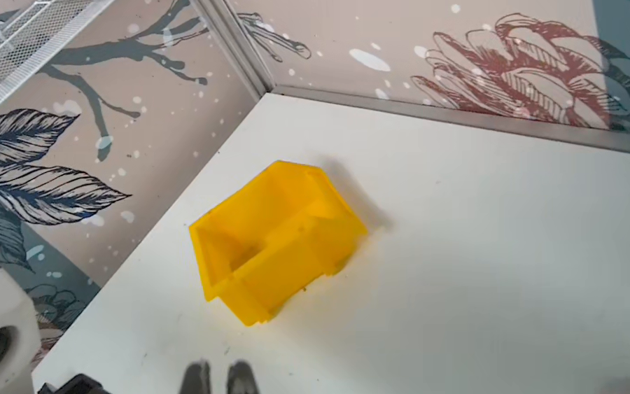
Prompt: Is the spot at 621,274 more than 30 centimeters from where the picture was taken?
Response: Yes

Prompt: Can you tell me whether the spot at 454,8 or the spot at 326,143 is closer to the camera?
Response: The spot at 454,8

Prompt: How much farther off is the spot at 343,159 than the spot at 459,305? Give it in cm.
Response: 18.4 centimeters

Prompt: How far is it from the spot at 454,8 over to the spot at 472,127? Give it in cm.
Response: 13.8 centimeters

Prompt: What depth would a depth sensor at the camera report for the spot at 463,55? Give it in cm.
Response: 58.9 centimeters

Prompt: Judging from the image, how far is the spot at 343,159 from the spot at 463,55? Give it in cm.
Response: 19.2 centimeters

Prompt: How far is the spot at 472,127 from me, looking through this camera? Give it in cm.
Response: 61.3 centimeters

